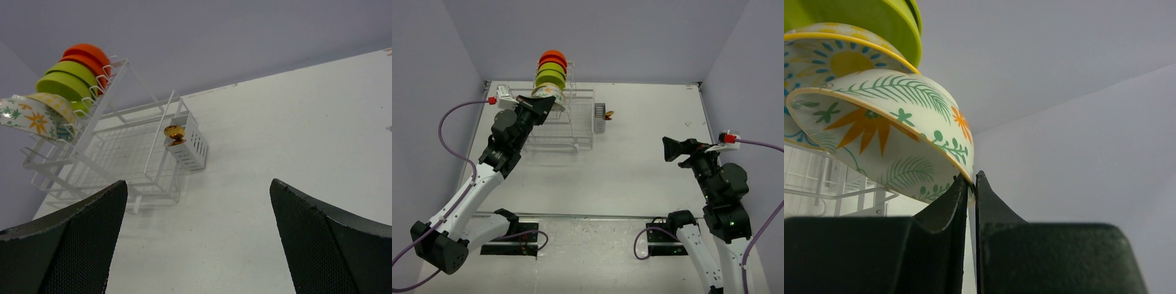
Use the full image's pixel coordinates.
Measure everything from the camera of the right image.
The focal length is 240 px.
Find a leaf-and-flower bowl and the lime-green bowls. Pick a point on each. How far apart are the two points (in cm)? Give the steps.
Leaf-and-flower bowl: pixel (888, 140), depth ≈ 18.1 cm
Lime-green bowls: pixel (875, 18), depth ≈ 19.4 cm
Offset in the image plane ≈ 10.2 cm
Depth offset = 19.4 − 18.1 = 1.3 cm
Distance = √(offset in the image plane² + depth offset²) = √(10.2² + 1.3²) = 10.3 cm
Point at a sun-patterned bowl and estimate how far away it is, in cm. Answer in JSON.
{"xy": [826, 62], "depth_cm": 14.3}
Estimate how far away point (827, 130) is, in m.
0.152
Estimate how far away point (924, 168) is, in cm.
18.3
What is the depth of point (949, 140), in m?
0.118
